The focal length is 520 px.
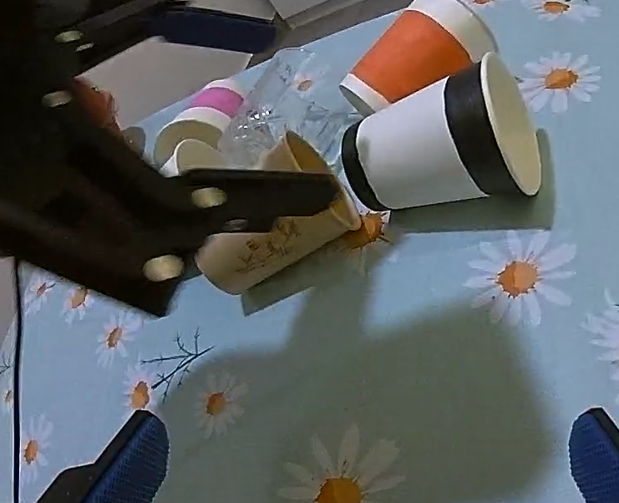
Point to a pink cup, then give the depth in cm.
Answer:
[213, 111], 39.1 cm

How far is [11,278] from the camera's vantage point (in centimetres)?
79.6

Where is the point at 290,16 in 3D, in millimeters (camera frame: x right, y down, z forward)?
(-81, -811, 1647)

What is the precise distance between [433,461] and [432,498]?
1.6 cm

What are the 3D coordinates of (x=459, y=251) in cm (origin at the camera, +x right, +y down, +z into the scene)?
(7.7, 0.0, 25.7)

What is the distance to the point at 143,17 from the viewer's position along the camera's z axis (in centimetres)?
19.2

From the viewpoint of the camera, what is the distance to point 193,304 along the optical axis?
35.4 cm

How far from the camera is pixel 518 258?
235 mm

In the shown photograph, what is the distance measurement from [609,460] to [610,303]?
0.444 ft

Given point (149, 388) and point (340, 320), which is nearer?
point (340, 320)

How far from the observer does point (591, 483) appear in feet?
0.295

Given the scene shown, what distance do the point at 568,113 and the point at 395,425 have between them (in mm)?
204

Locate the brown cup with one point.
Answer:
(271, 236)

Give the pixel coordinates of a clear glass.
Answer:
[276, 94]

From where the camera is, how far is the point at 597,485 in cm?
8.7

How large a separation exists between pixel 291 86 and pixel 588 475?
29.4 centimetres

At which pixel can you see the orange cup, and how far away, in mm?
[418,48], 293 mm

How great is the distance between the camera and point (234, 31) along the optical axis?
219 millimetres

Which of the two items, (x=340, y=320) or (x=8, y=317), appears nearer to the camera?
(x=340, y=320)

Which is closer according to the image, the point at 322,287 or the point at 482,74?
the point at 482,74

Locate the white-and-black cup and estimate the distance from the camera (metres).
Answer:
[443, 149], 0.233 metres

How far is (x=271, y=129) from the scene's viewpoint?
325 mm
